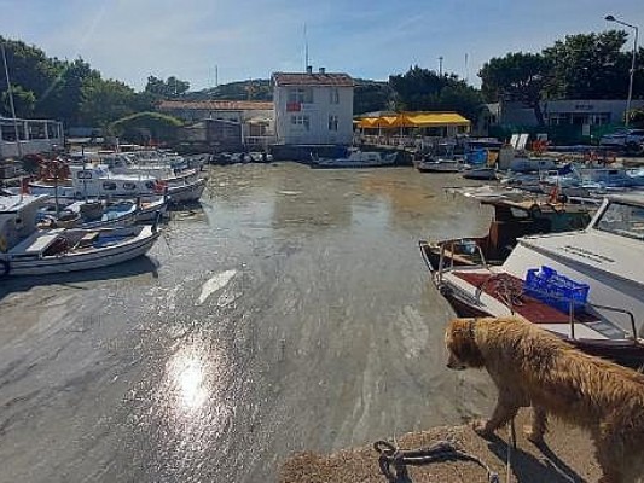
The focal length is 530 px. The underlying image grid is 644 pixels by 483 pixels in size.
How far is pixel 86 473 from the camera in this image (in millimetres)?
6189

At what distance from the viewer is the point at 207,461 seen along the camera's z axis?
255 inches

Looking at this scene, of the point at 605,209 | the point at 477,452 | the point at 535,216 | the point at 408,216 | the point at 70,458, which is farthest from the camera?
the point at 408,216

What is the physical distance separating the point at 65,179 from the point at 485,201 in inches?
761

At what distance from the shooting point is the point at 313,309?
39.5ft

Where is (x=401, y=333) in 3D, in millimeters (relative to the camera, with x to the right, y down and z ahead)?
(1565, 1821, 10590)

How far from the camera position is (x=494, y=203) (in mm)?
12361

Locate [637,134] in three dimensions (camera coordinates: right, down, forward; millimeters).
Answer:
(26211, -8900, 45490)

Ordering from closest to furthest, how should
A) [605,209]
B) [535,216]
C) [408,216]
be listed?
[605,209] < [535,216] < [408,216]

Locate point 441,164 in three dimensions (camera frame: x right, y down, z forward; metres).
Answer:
(9.57, -6.16, 43.27)

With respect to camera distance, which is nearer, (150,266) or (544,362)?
(544,362)

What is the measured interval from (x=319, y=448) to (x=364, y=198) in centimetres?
2402

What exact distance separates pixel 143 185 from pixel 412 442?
22604 millimetres

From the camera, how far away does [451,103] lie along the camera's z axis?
64.9 m

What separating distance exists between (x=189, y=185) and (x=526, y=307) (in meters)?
22.3

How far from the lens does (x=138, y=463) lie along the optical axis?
643 centimetres

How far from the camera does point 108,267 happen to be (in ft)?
50.6

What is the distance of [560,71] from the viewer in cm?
6401

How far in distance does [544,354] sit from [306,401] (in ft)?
14.7

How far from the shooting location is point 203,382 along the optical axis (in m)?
8.68

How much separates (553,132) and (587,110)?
7.96 meters

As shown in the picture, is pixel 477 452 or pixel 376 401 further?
pixel 376 401

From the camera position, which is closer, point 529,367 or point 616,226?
point 529,367
